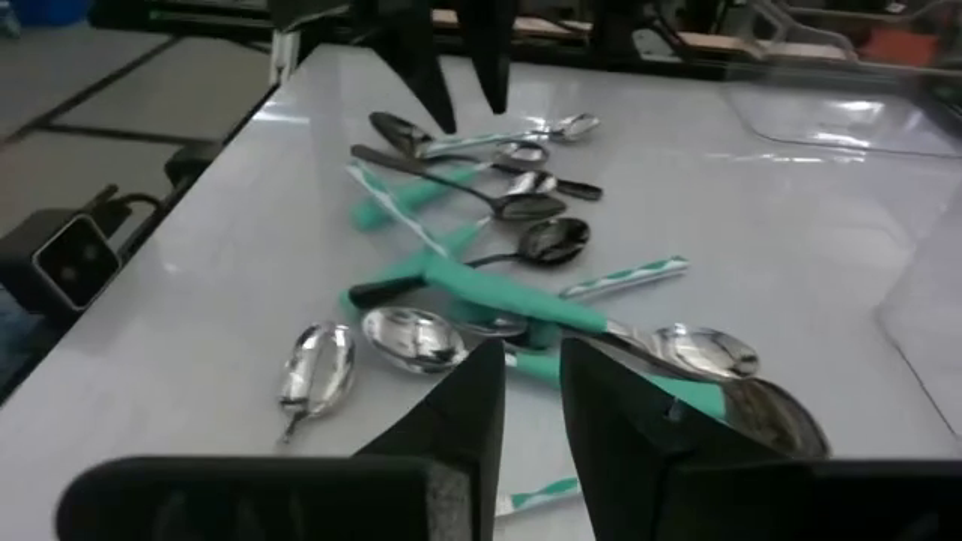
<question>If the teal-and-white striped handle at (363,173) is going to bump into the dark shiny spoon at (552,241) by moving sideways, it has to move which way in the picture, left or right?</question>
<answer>right</answer>
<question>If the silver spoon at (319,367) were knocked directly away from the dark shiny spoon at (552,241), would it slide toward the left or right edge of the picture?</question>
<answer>left</answer>
